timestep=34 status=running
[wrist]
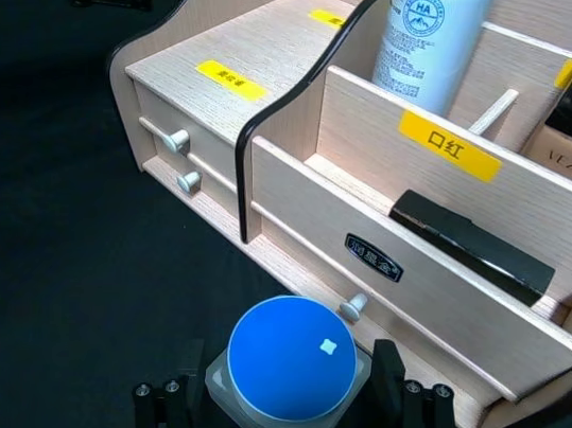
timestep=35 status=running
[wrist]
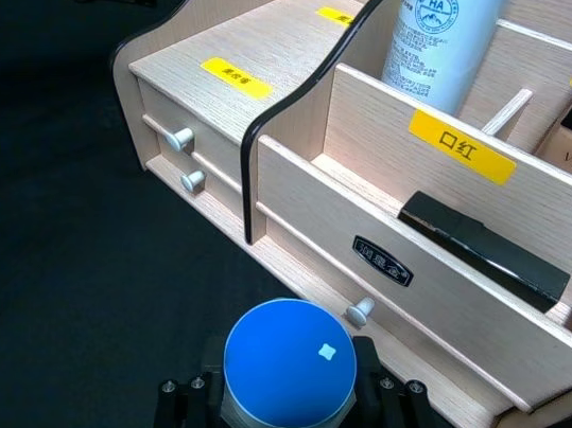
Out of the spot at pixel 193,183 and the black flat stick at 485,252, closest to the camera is the black flat stick at 485,252.
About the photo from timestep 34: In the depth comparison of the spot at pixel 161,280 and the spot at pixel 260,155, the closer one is the spot at pixel 260,155.
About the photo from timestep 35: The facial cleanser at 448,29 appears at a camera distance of 181 mm.
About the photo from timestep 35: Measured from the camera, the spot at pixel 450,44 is 186 mm away.
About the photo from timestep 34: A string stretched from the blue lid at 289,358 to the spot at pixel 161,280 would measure 113 mm.
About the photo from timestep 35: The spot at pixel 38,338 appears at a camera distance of 221 mm.
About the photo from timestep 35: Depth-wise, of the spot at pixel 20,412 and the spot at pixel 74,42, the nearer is the spot at pixel 20,412.
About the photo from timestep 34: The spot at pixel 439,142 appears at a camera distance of 198 mm.
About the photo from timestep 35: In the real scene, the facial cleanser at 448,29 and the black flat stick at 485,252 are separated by 100 mm, point to point.
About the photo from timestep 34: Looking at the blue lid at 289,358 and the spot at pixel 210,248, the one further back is the spot at pixel 210,248.
